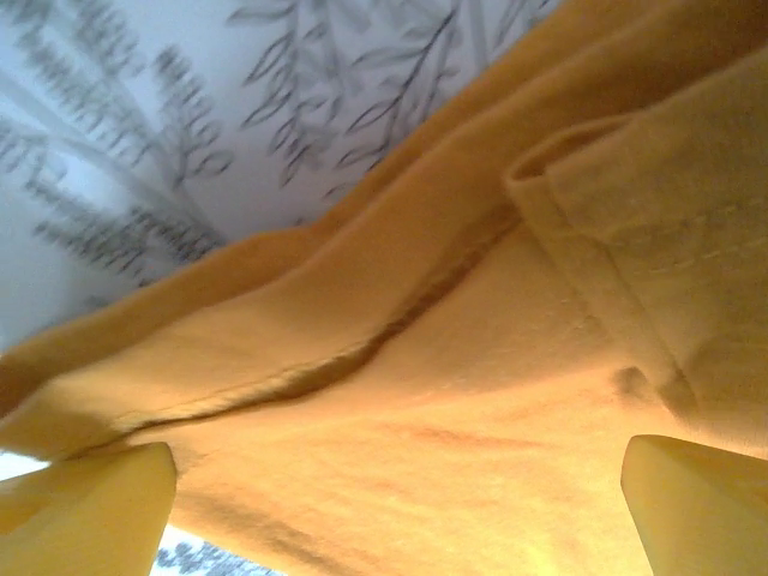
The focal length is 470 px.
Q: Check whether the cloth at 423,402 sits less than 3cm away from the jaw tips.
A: Yes.
